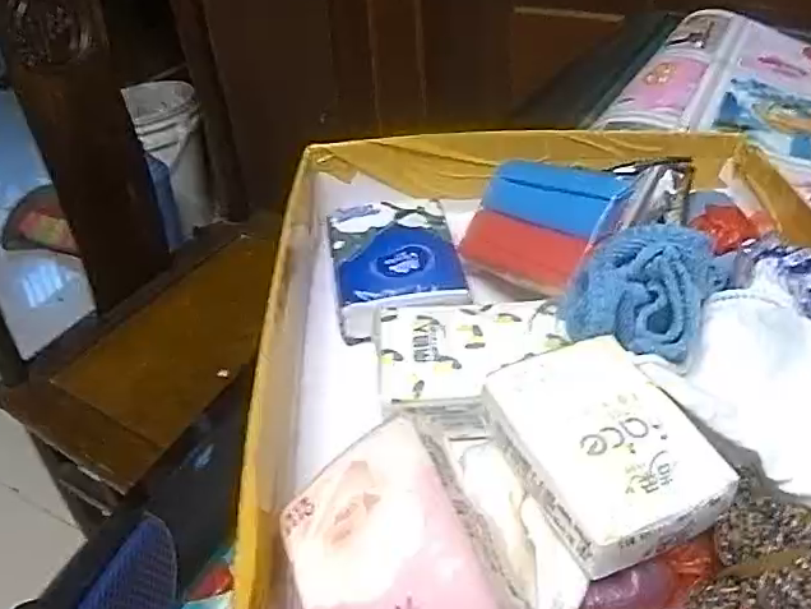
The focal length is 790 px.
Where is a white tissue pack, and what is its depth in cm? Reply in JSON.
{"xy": [610, 452], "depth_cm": 20.3}
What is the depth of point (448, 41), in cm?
159.8
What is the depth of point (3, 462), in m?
1.26
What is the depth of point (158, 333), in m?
0.79
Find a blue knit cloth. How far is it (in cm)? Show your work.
Pixel: (640, 286)
Edges: (587, 259), (699, 322)
Apparent size = sqrt((699 - 587)**2 + (322 - 259)**2) = 129 px
True size ~ 4.1 cm
Distance from the camera = focal length * true size / apparent size = 790 * 4.1 / 129 = 25.1 cm
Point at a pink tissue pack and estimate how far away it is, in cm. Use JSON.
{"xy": [392, 594], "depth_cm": 18.0}
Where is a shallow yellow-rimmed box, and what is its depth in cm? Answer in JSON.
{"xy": [258, 446], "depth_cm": 21.8}
